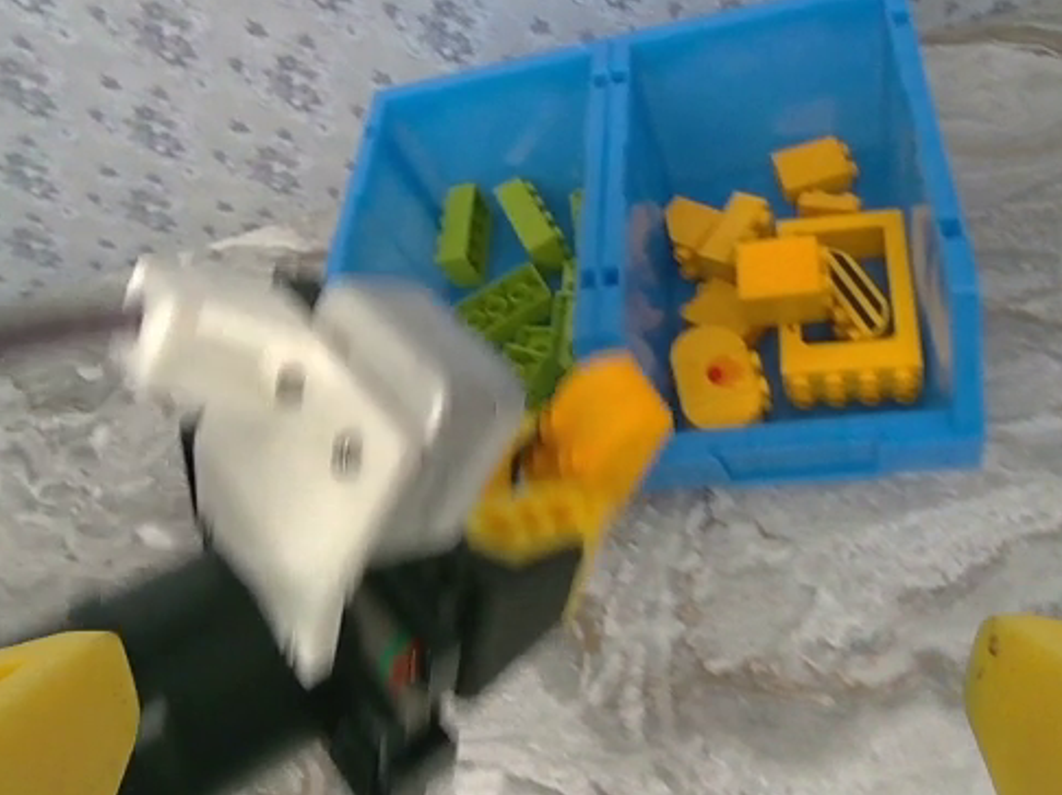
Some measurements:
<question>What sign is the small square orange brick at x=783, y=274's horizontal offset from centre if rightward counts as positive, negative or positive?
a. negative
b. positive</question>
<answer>b</answer>
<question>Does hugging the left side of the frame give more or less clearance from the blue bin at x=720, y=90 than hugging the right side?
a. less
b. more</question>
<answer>b</answer>
